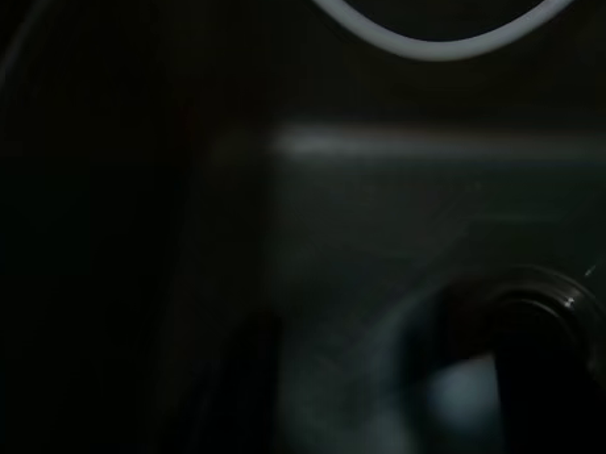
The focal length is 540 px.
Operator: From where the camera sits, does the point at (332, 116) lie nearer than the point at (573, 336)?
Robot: no
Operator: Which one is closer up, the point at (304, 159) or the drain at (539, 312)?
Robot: drain at (539, 312)
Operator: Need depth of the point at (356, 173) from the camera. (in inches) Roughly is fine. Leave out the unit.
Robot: 15
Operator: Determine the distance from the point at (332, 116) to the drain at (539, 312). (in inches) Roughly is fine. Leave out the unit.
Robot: 8
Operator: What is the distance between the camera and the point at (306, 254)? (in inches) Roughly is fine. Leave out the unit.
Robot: 14
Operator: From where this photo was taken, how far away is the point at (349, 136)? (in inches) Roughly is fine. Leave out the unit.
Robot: 15
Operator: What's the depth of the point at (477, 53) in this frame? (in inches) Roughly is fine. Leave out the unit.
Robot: 12
